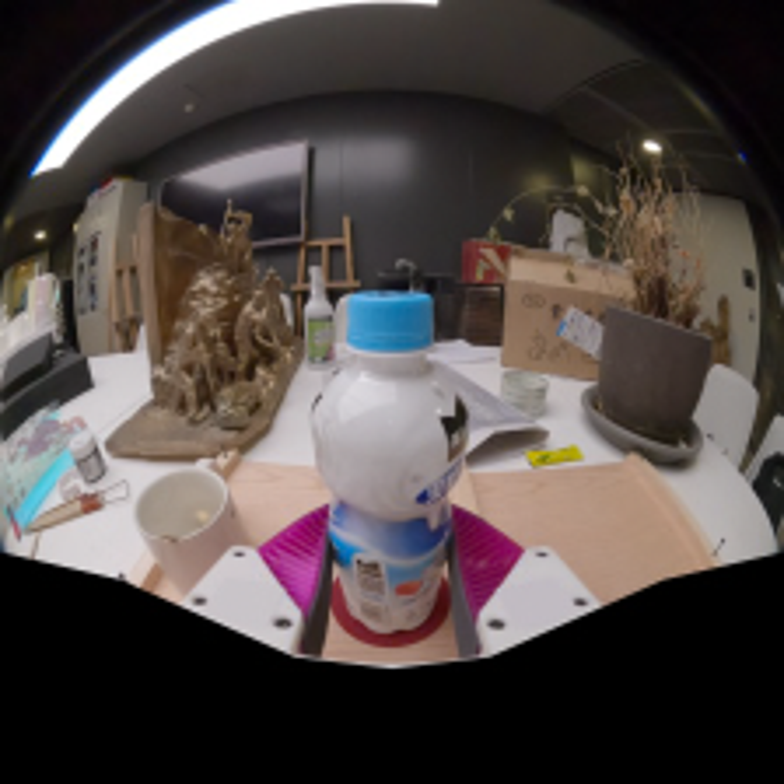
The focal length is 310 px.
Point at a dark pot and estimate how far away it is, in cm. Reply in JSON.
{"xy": [652, 372], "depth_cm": 30.6}
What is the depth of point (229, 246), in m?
0.490
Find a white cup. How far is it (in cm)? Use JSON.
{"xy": [187, 519], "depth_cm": 20.4}
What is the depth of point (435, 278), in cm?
183.2
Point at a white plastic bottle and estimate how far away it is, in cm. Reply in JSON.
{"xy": [390, 442], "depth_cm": 8.9}
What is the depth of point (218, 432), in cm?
34.4
